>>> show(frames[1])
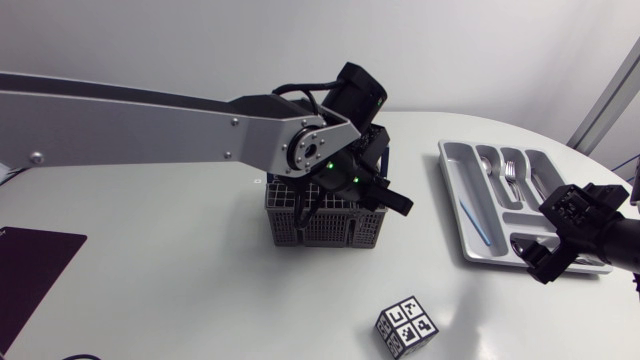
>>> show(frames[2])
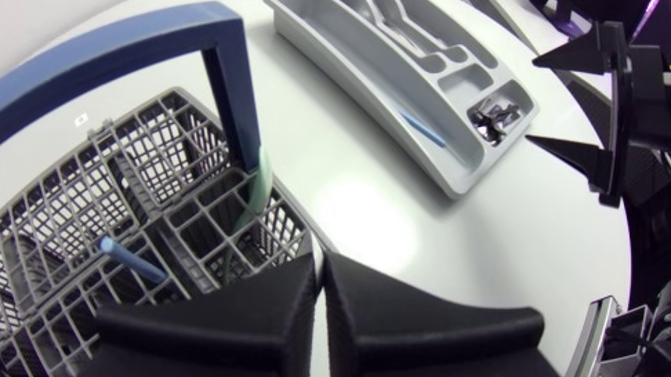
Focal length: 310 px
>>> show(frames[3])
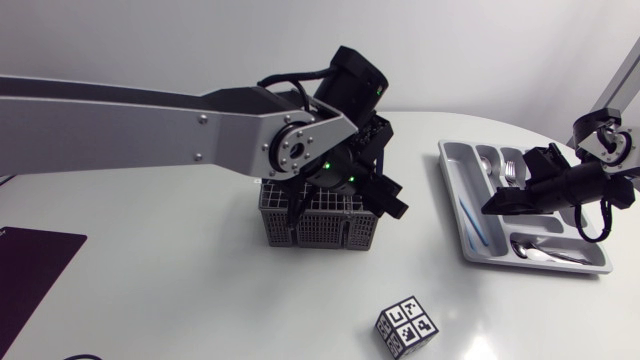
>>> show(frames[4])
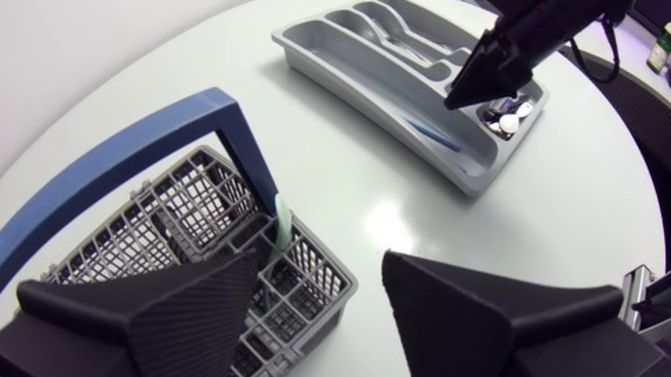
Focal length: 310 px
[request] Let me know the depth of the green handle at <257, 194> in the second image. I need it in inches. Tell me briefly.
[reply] Approximately 5.4 in.
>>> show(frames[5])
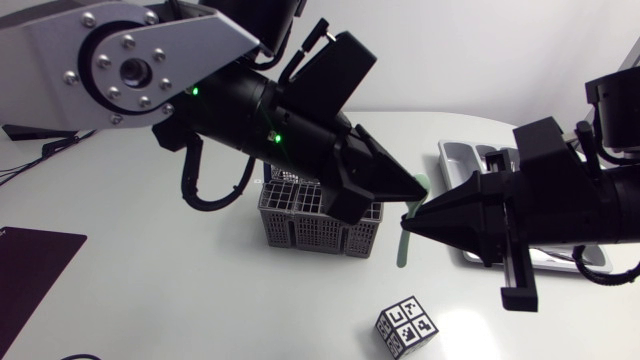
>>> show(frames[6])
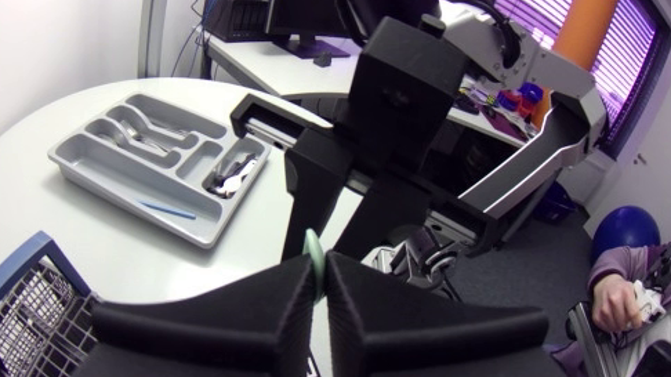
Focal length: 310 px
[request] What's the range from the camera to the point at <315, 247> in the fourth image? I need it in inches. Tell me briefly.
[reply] Roughly 6.6 in.
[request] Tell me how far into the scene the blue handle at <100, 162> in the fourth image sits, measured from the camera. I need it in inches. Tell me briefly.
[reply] 3.2 in or so.
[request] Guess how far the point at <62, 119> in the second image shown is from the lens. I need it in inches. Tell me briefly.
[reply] About 10.5 in.
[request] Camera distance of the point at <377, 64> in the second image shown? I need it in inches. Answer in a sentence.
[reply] It's roughly 15.1 in from the lens.
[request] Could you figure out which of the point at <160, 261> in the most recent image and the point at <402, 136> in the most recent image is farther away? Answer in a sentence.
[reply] It would be the point at <160, 261> in the most recent image.
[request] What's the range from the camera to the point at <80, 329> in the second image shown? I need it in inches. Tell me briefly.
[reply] 3.9 in.
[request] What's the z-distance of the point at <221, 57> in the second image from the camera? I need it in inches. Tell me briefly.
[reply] Roughly 3.4 in.
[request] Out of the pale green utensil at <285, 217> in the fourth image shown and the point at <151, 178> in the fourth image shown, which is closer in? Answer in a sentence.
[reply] That would be the pale green utensil at <285, 217> in the fourth image shown.
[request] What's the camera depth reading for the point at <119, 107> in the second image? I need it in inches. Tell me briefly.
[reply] Approximately 11.5 in.
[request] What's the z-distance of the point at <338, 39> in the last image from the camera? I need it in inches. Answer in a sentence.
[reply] It's roughly 67.2 in from the lens.
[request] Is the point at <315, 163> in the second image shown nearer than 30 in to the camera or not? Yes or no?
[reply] Yes.
